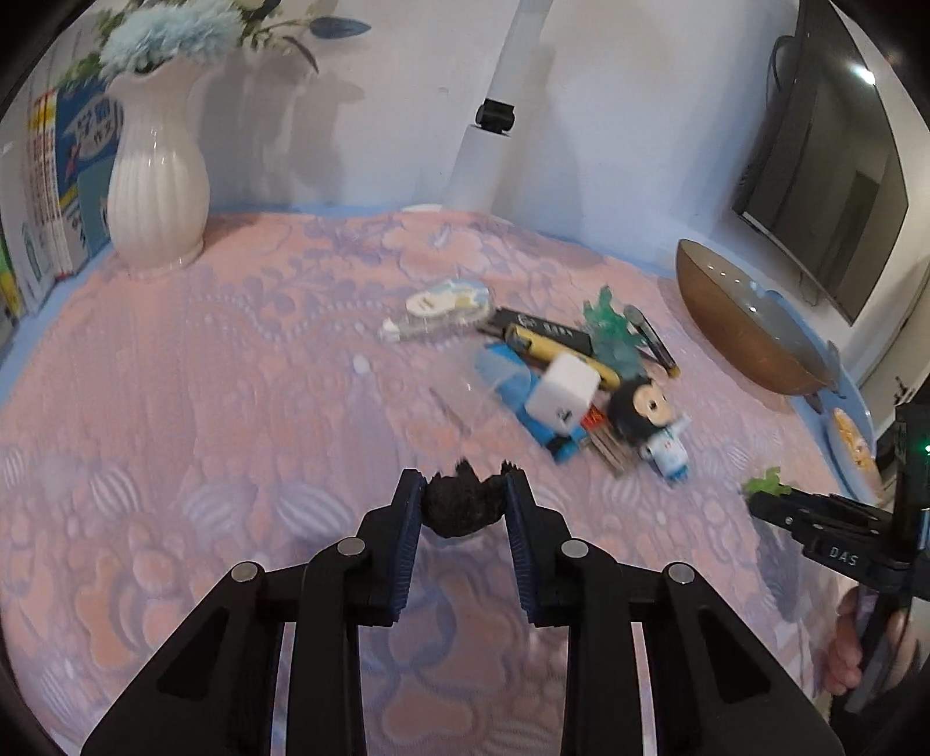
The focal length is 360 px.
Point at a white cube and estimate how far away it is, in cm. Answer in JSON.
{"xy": [560, 400], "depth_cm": 16.2}
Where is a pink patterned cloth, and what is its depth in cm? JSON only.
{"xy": [221, 413], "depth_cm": 14.2}
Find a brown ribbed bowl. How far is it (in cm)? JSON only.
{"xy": [747, 326], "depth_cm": 24.9}
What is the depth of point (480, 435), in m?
0.175
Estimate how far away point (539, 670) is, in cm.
10.3
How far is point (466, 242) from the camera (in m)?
0.284
